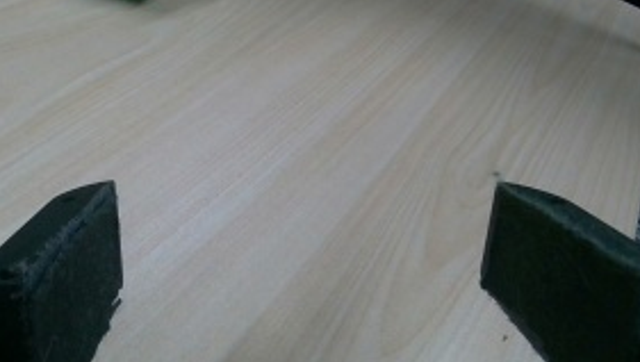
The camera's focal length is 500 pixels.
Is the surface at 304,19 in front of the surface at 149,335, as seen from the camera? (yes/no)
no
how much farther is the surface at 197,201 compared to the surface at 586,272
10.3cm
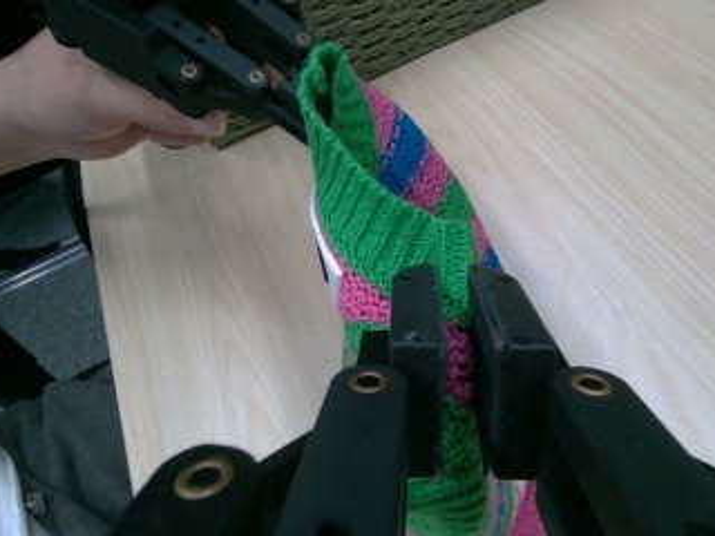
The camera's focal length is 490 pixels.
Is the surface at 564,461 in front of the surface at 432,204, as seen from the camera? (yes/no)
yes
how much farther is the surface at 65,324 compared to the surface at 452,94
84.3cm
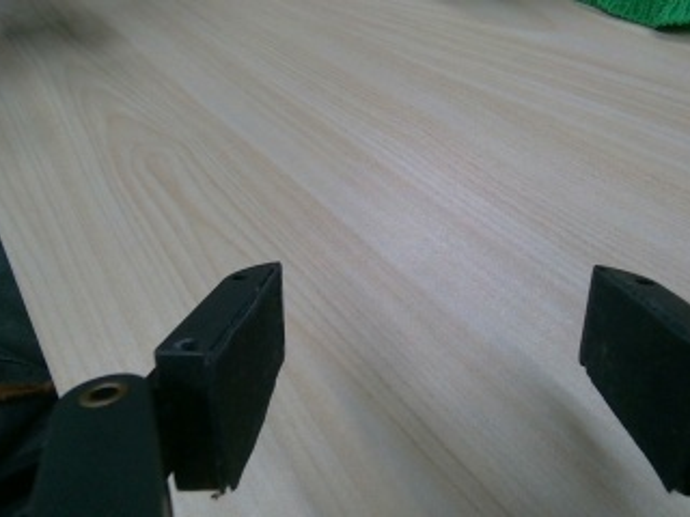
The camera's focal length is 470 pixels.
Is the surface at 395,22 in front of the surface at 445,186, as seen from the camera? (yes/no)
no
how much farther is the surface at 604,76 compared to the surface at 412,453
5.4cm
